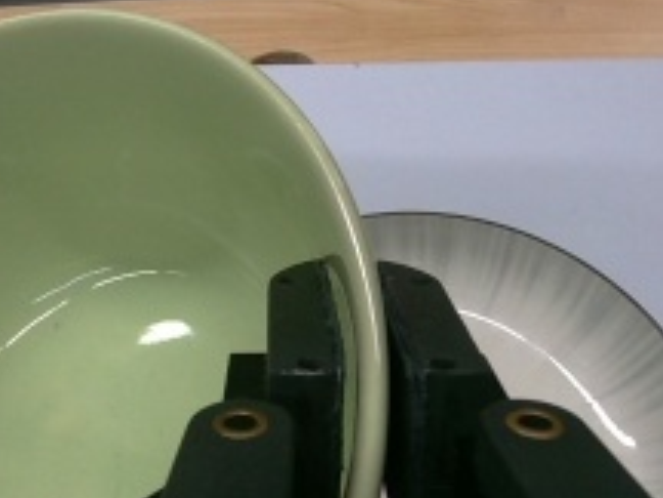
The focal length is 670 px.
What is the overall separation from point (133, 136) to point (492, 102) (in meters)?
0.222

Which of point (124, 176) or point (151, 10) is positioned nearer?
point (124, 176)

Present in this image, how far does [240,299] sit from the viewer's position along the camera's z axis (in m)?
0.152

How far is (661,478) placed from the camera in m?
0.192

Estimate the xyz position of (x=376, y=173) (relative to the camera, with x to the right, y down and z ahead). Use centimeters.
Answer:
(1.9, -3.3, 29.9)

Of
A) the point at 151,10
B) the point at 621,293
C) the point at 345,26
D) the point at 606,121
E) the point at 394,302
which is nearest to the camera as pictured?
the point at 394,302

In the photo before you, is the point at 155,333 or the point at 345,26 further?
the point at 345,26

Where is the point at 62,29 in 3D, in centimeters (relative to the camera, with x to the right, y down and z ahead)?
(-4.4, -3.6, 10.8)

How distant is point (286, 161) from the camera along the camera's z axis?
0.096 metres

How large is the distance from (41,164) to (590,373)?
0.573 feet

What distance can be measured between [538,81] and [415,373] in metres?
0.274

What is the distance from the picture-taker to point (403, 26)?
386 millimetres

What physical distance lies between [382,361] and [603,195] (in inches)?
8.83

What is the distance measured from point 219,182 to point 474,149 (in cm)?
19.3

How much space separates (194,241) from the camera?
0.152 m

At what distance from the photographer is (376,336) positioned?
3.10 inches

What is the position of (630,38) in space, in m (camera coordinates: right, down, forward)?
(0.152, -0.107, 0.352)

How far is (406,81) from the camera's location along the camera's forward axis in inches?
13.10

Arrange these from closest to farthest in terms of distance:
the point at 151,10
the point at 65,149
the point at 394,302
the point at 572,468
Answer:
the point at 572,468, the point at 394,302, the point at 65,149, the point at 151,10

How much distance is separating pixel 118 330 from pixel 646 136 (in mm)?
235

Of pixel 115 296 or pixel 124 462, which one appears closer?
pixel 124 462

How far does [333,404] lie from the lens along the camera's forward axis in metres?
0.072

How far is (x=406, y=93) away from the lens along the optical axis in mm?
327
